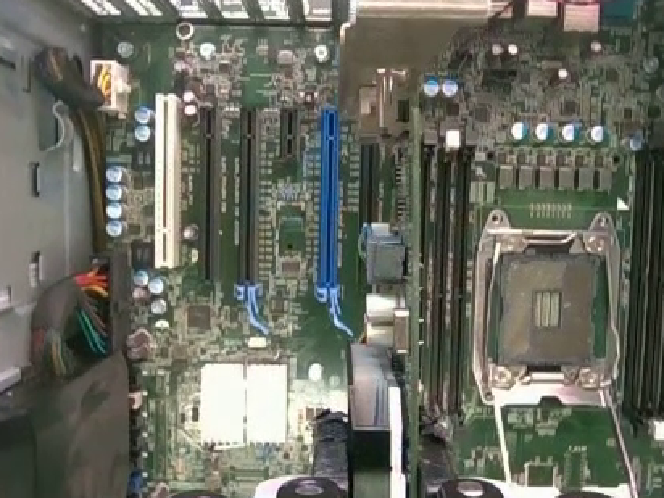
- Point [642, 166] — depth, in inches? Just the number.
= 12.7
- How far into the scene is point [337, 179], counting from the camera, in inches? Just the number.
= 12.8
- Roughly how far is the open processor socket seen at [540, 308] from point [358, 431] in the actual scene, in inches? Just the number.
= 8.8
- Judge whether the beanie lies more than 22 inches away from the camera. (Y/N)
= beanie not found
